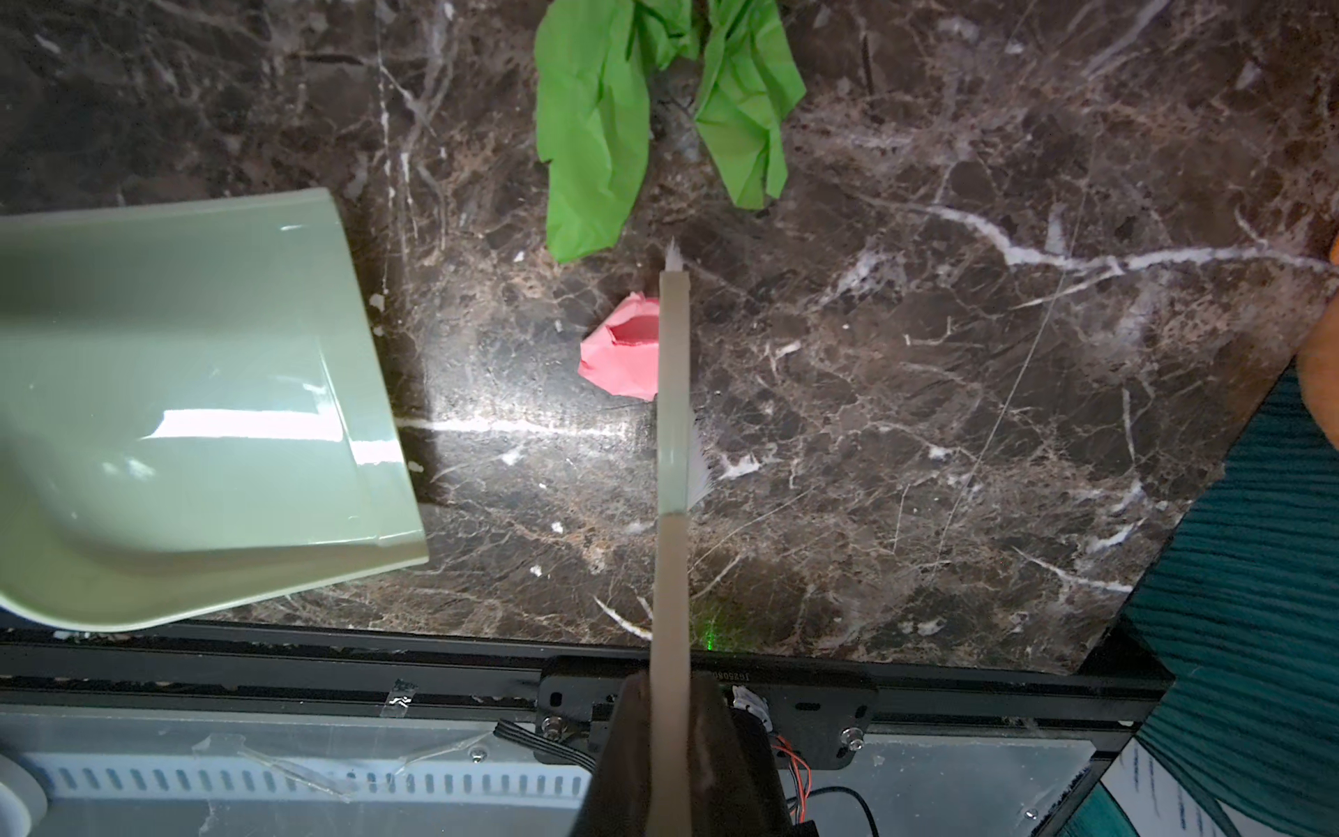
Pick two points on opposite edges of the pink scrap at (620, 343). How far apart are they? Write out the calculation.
Physical size ≈ 3.6 cm
Edge pixels: (616, 394), (625, 298)
Size in the image = √((625 − 616)² + (394 − 298)²) = 96 px
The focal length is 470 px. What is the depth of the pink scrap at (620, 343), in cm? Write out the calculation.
Depth = focal length × physical size / size in the image = 470 × 3.6 / 96 = 17.6 cm
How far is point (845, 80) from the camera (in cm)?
16.2
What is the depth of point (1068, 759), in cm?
33.2
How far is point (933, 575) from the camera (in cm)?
25.6
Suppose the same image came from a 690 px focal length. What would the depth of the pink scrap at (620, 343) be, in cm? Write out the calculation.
Depth = focal length × physical size / size in the image = 690 × 3.6 / 96 = 25.9 cm
